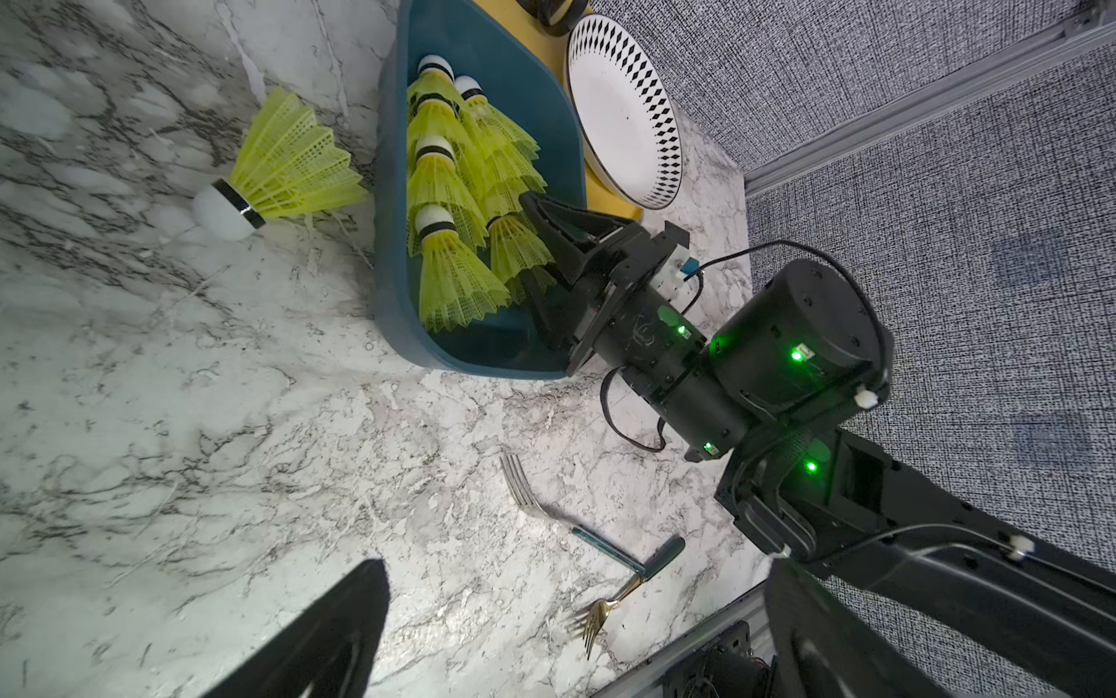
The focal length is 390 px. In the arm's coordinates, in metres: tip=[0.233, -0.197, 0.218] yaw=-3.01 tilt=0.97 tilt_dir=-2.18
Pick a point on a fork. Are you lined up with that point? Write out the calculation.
Fork: pixel (509, 461)
Where the gripper would land, going straight down: (332, 492)
Gap right in the image: about 0.123 m
Gap up in the image: about 0.012 m
Image right, in the arm's axes = (cos(yaw), sin(yaw)) = (cos(-3.01), sin(-3.01)) = (-0.991, -0.131)
Image up, in the arm's axes = (-sin(yaw), cos(yaw)) = (0.131, -0.991)
Move = gap right * image right + gap up * image up = 0.123 * (-0.991, -0.131) + 0.012 * (0.131, -0.991) = (-0.120, -0.028) m
Goal = tip + move = (0.233, -0.197) + (-0.120, -0.028) = (0.113, -0.225) m
Distance to move = sqrt((-0.120)^2 + (-0.028)^2) = 0.123 m
Lined up (within 0.02 m)? 0.123 >= 0.02, so no
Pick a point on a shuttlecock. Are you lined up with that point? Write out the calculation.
Shuttlecock: pixel (462, 292)
Where the gripper would land, going straight down: (332, 492)
Gap right in the image: about 0.049 m
Gap up in the image: about 0.118 m
Image right, in the arm's axes = (cos(yaw), sin(yaw)) = (cos(-3.01), sin(-3.01)) = (-0.991, -0.131)
Image up, in the arm's axes = (-sin(yaw), cos(yaw)) = (0.131, -0.991)
Move = gap right * image right + gap up * image up = 0.049 * (-0.991, -0.131) + 0.118 * (0.131, -0.991) = (-0.033, -0.123) m
Goal = tip + move = (0.233, -0.197) + (-0.033, -0.123) = (0.200, -0.320) m
Distance to move = sqrt((-0.033)^2 + (-0.123)^2) = 0.127 m
Lined up (within 0.02 m)? 0.127 >= 0.02, so no
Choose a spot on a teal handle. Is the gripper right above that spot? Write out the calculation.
Teal handle: pixel (672, 548)
Where the gripper would land, going straight down: (332, 492)
Gap right in the image: about 0.356 m
Gap up in the image: about -0.091 m
Image right, in the arm's axes = (cos(yaw), sin(yaw)) = (cos(-3.01), sin(-3.01)) = (-0.991, -0.131)
Image up, in the arm's axes = (-sin(yaw), cos(yaw)) = (0.131, -0.991)
Move = gap right * image right + gap up * image up = 0.356 * (-0.991, -0.131) + (-0.091) * (0.131, -0.991) = (-0.365, 0.044) m
Goal = tip + move = (0.233, -0.197) + (-0.365, 0.044) = (-0.132, -0.153) m
Distance to move = sqrt((-0.365)^2 + 0.044^2) = 0.368 m
Lined up (within 0.02 m)? 0.368 >= 0.02, so no
